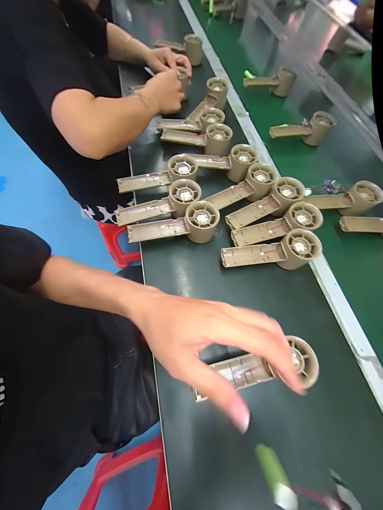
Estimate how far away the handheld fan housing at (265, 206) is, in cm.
34.2
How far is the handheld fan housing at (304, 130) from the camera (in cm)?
47.8
